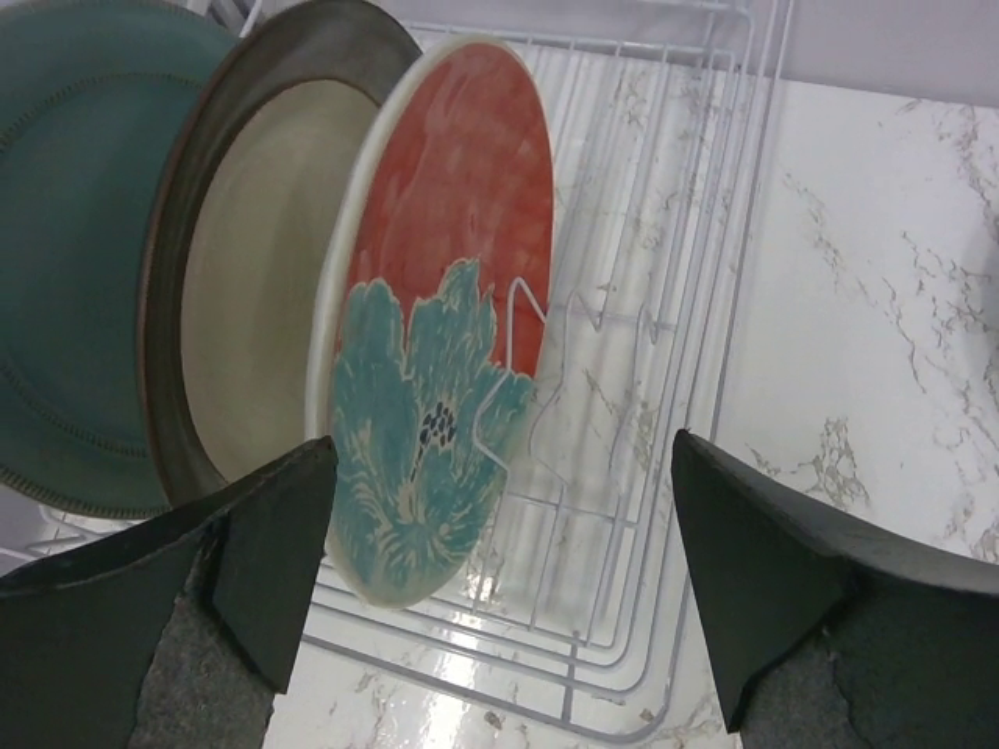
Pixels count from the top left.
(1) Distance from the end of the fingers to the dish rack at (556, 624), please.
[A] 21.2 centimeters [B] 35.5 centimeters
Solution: A
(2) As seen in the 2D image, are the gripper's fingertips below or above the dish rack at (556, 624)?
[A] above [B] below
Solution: A
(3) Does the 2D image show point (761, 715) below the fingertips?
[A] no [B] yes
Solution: B
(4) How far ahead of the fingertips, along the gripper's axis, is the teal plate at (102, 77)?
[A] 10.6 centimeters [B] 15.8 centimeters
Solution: B
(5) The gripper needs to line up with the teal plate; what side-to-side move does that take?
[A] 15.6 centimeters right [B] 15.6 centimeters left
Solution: B
